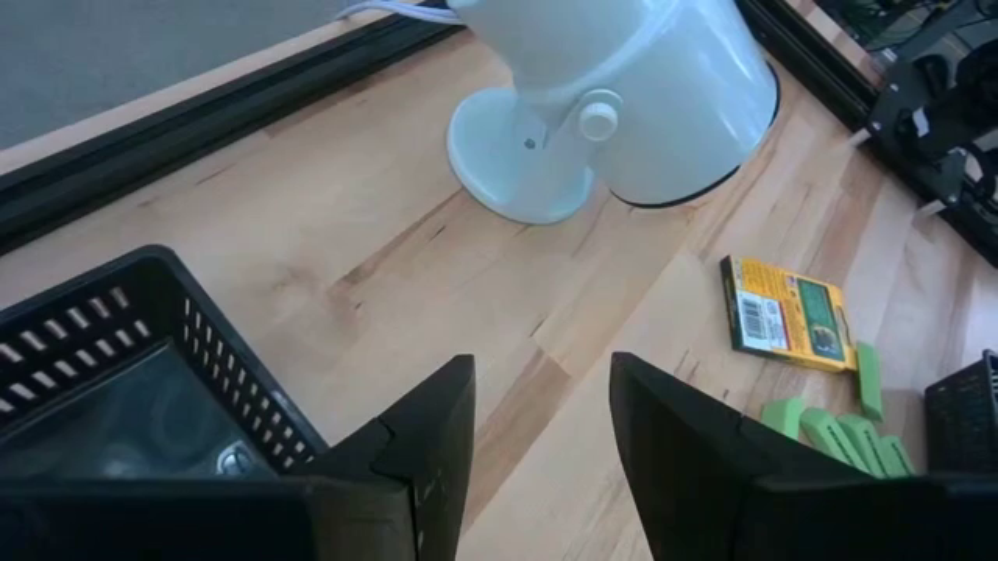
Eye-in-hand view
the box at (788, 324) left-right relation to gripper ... right
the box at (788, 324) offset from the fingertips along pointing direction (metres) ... 0.24
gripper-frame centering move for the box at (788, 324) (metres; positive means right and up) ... [0.20, -0.10]
